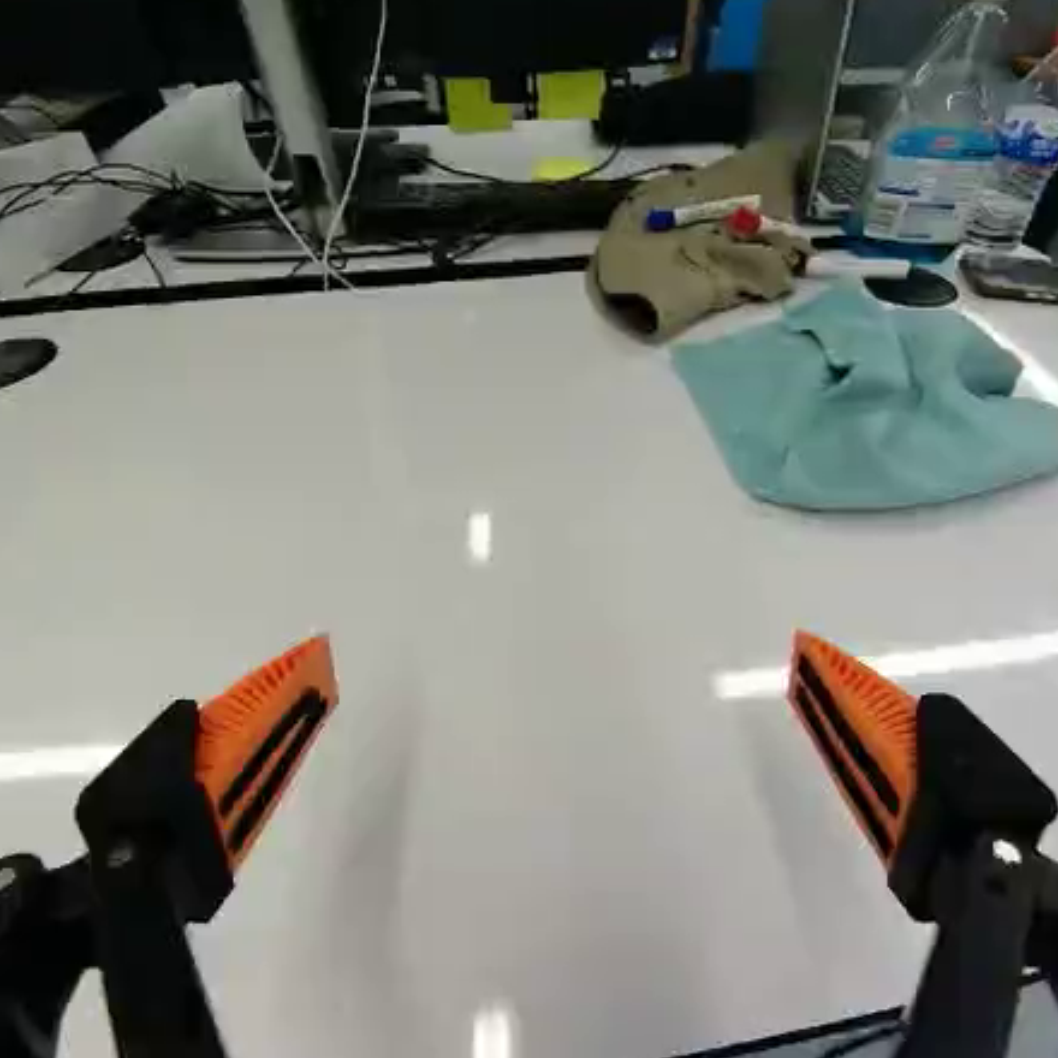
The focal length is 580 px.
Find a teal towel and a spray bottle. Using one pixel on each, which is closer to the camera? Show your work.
Teal towel: at (850, 405), depth: about 36.5 cm
Spray bottle: at (934, 147), depth: about 52.5 cm
Comparison: 36.5 < 52.5
Answer: teal towel
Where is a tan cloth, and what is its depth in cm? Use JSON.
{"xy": [657, 284], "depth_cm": 51.3}
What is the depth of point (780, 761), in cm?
24.3
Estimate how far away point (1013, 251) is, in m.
0.606
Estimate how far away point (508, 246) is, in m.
0.634
